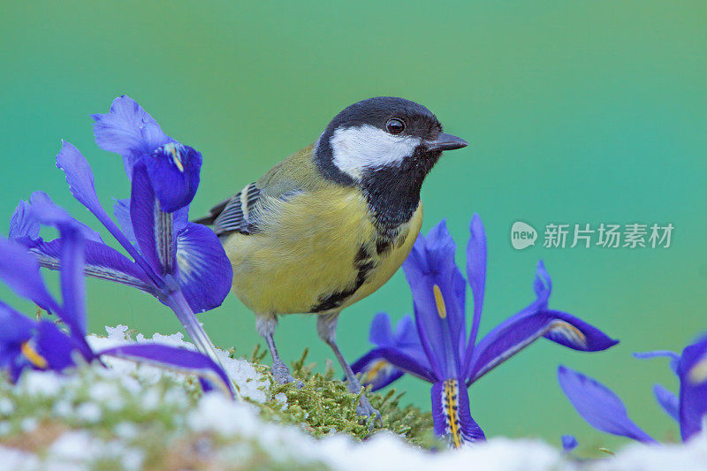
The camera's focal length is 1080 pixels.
From where this photo was taken, how far away is the purple iris flower at pixel (142,221)?
Answer: 9.4 in
For this image, determine the depth of the point at (496,351).
Answer: 10.6 in
Checking: how far is the point at (491,352) from my camera right now?
Answer: 10.6 in
Who is nearer to the camera, the point at (706,364) or the point at (452,371)?
Answer: The point at (706,364)
